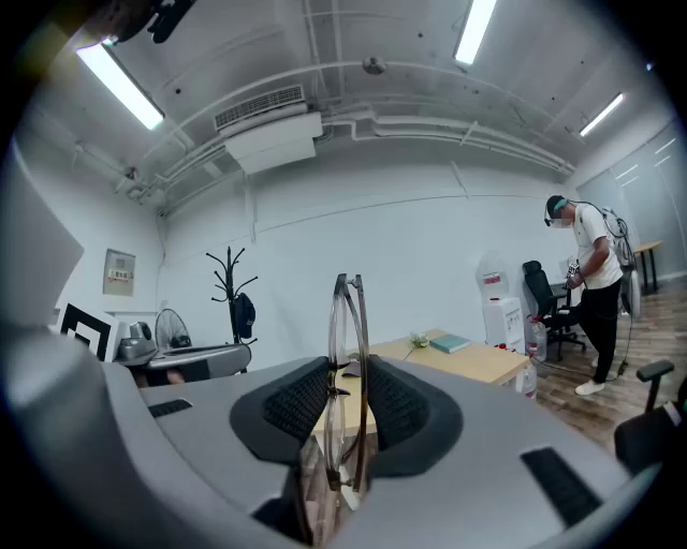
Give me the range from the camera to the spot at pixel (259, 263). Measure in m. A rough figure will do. 1.81
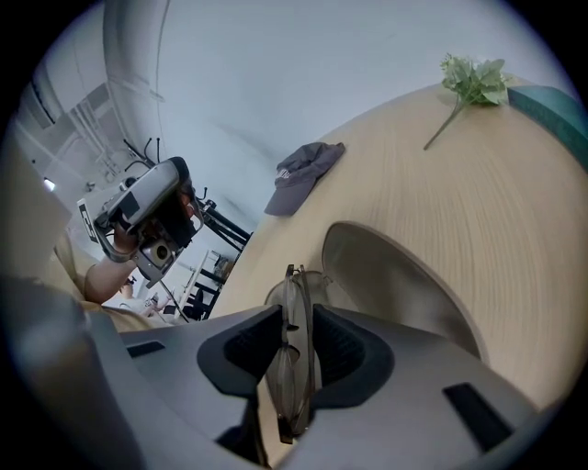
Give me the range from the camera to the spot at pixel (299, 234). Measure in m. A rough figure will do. 0.29
